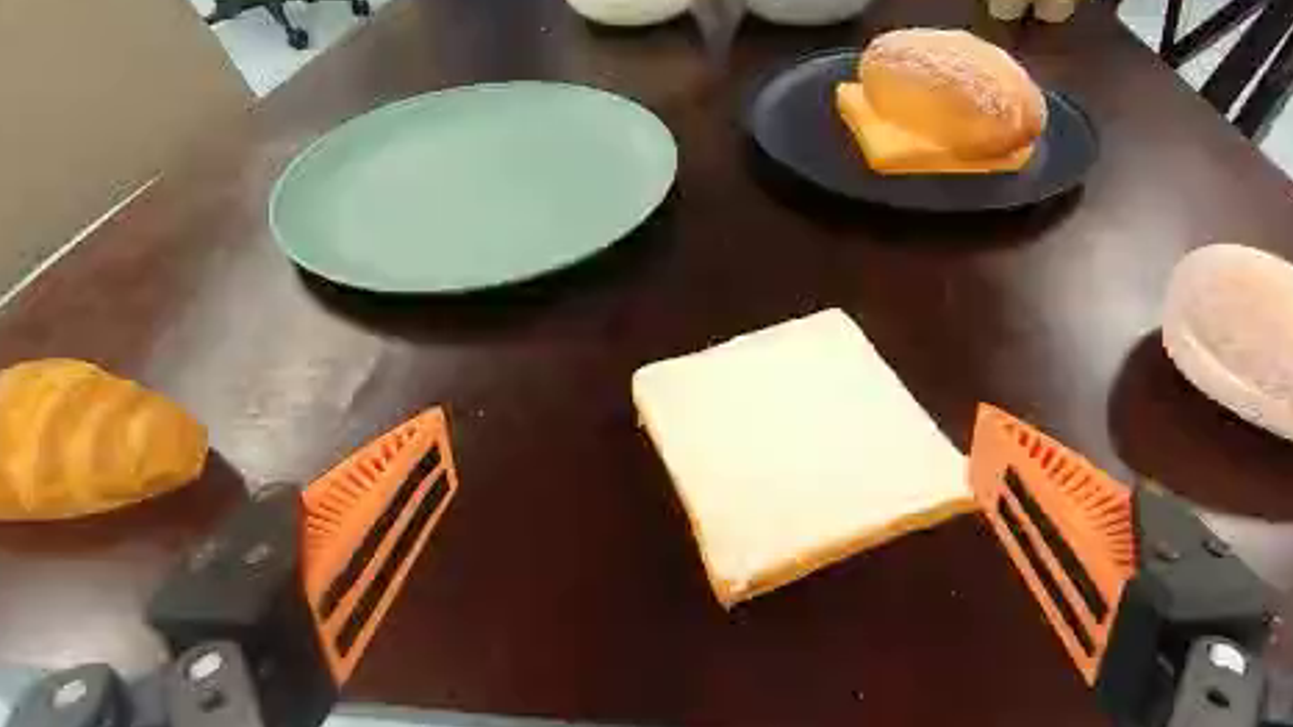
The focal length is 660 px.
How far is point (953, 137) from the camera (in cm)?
43.5
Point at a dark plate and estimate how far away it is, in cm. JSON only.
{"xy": [1066, 156], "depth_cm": 45.5}
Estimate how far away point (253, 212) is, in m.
0.433
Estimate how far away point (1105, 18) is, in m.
0.696
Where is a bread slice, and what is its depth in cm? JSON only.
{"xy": [803, 445], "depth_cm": 26.9}
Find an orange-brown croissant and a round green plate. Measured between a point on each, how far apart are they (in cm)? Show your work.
Orange-brown croissant: at (34, 445), depth ≈ 24.8 cm
Round green plate: at (473, 187), depth ≈ 44.4 cm
Offset in the image plane ≈ 16.4 cm
Depth offset = 44.4 - 24.8 = 19.6 cm
Straight-line distance = √(offset in the image plane² + depth offset²) = √(16.4² + 19.6²) = 25.6 cm
